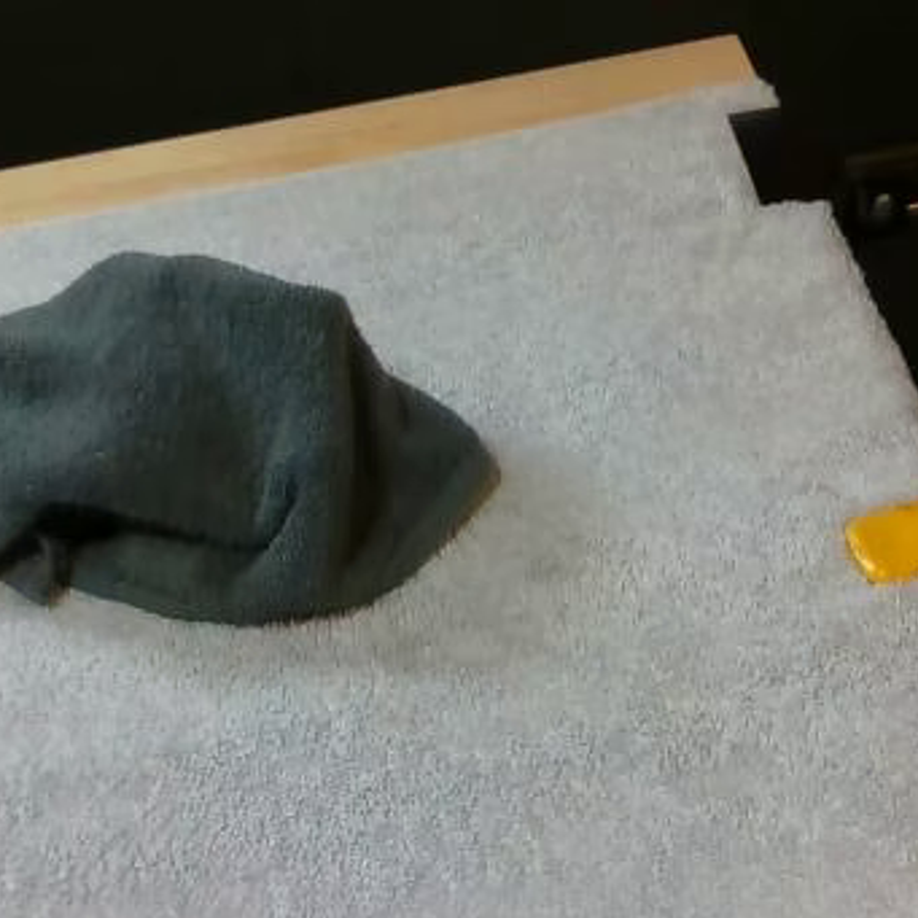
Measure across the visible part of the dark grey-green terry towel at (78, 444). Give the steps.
Physical size ≈ 9.5 cm
Opposite edges: (78, 281), (78, 588)
Apparent size = 588 - 281 = 307 px
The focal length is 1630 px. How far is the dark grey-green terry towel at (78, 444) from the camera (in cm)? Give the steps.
Distance from the camera = focal length × physical size / apparent size = 1630 × 9.5 / 307 = 50.4 cm
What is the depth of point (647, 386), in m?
0.511
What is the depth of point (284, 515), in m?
0.454
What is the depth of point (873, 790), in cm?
39.8
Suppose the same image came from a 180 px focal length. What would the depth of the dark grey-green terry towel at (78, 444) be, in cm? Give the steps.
Distance from the camera = focal length × physical size / apparent size = 180 × 9.5 / 307 = 5.6 cm
